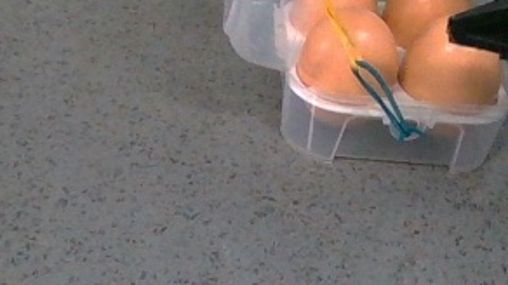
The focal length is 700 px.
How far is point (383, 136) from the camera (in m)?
0.299
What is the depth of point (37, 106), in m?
0.333
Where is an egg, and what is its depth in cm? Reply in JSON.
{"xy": [442, 72], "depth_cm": 29.1}
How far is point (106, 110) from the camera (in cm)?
33.3
